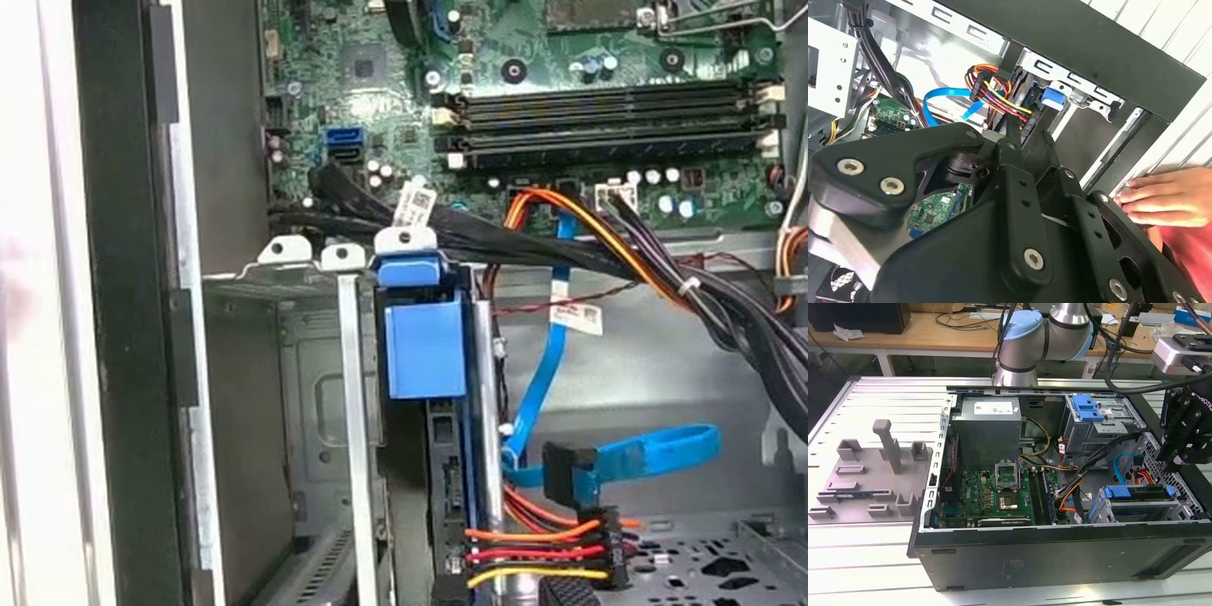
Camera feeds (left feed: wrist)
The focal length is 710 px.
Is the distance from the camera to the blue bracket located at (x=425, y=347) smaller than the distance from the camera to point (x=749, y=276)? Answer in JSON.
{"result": true}
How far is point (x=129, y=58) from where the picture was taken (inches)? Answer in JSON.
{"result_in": 7.6}
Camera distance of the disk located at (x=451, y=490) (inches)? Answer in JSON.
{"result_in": 8.0}
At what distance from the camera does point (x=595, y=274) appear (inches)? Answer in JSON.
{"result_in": 11.9}
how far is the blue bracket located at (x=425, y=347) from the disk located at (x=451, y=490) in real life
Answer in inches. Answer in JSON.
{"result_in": 1.7}
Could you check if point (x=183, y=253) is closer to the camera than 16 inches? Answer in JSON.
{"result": true}
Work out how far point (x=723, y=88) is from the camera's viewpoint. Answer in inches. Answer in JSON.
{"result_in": 12.7}
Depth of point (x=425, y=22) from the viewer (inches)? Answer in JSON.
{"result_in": 12.6}
